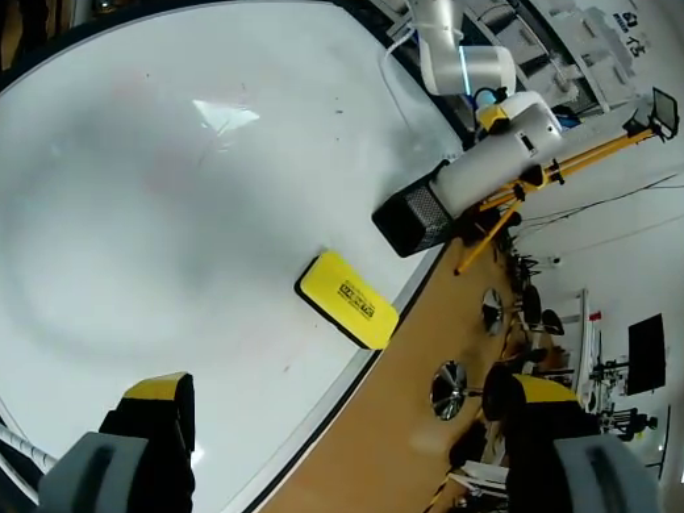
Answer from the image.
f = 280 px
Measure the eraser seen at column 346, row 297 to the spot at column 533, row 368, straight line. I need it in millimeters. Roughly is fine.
2882 mm

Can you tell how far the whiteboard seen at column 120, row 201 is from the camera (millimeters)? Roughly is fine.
189 mm

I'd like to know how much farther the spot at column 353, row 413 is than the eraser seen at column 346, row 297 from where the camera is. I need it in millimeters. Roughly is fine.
832 mm

